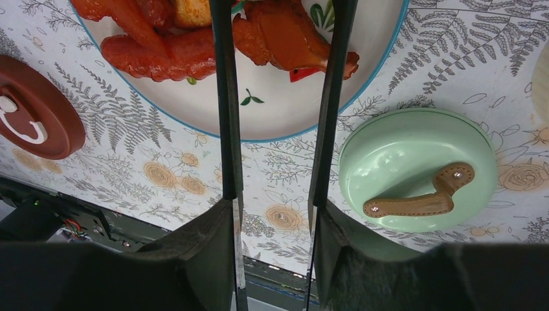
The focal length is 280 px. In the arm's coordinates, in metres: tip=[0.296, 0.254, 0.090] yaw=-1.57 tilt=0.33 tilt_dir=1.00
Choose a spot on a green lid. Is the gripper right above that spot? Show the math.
Green lid: pixel (410, 142)
Where the gripper would land: (301, 128)
Offset right in the image ~ 0.072 m
Offset up in the image ~ 0.002 m
Image right, in the arm's axes = (cos(yaw), sin(yaw)) = (cos(-1.57), sin(-1.57)) = (0.001, -1.000)
Image up, in the arm's axes = (-sin(yaw), cos(yaw)) = (1.000, 0.001)
Move = offset right * image right + offset up * image up = 0.072 * (0.001, -1.000) + 0.002 * (1.000, 0.001) = (0.002, -0.072) m
New position = tip + move = (0.296, 0.254) + (0.002, -0.072) = (0.298, 0.182) m
Length of the move = sqrt(0.002**2 + (-0.072)**2) = 0.072 m
Lined up (within 0.02 m)? 0.072 >= 0.02, so no
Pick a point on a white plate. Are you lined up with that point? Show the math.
White plate: pixel (275, 120)
Where the gripper would land: (301, 128)
Offset right in the image ~ -0.021 m
Offset up in the image ~ -0.002 m
Image right, in the arm's axes = (cos(yaw), sin(yaw)) = (cos(-1.57), sin(-1.57)) = (0.001, -1.000)
Image up, in the arm's axes = (-sin(yaw), cos(yaw)) = (1.000, 0.001)
Move = offset right * image right + offset up * image up = -0.021 * (0.001, -1.000) + (-0.002) * (1.000, 0.001) = (-0.002, 0.021) m
New position = tip + move = (0.296, 0.254) + (-0.002, 0.021) = (0.294, 0.275) m
Length of the move = sqrt((-0.002)**2 + 0.021**2) = 0.021 m
Lined up (within 0.02 m)? 0.021 >= 0.02, so no
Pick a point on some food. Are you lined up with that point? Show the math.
Food: pixel (277, 26)
Where the gripper would land: (301, 128)
Offset right in the image ~ -0.012 m
Offset up in the image ~ 0.070 m
Image right, in the arm's axes = (cos(yaw), sin(yaw)) = (cos(-1.57), sin(-1.57)) = (0.001, -1.000)
Image up, in the arm's axes = (-sin(yaw), cos(yaw)) = (1.000, 0.001)
Move = offset right * image right + offset up * image up = -0.012 * (0.001, -1.000) + 0.070 * (1.000, 0.001) = (0.070, 0.012) m
New position = tip + move = (0.296, 0.254) + (0.070, 0.012) = (0.366, 0.266) m
Length of the move = sqrt(0.070**2 + 0.012**2) = 0.071 m
Lined up (within 0.02 m)? 0.071 >= 0.02, so no
